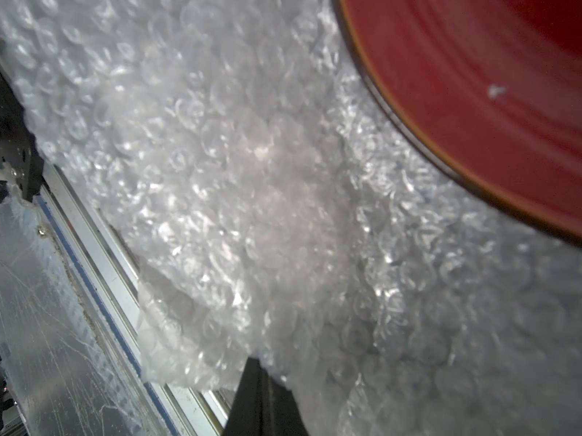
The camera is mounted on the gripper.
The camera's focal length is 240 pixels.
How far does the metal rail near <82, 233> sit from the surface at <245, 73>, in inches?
around 8.0in
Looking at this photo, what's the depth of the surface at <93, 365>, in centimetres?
around 21.6cm
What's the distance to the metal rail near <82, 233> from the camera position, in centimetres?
around 18.9cm
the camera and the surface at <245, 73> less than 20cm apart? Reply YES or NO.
YES
